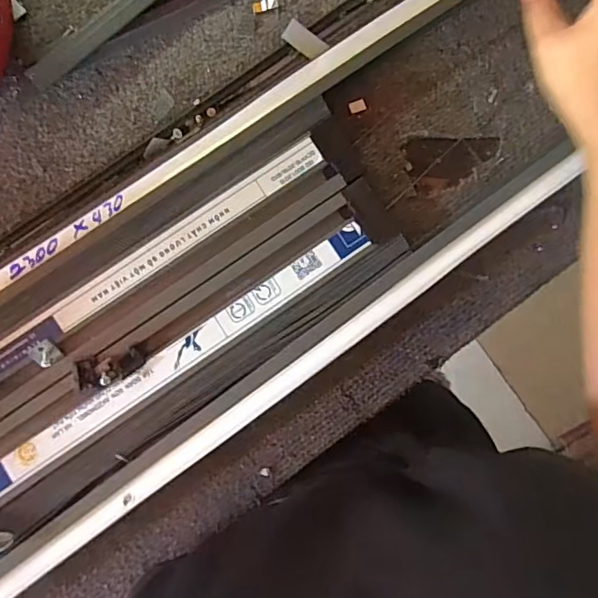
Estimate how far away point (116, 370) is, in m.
0.336
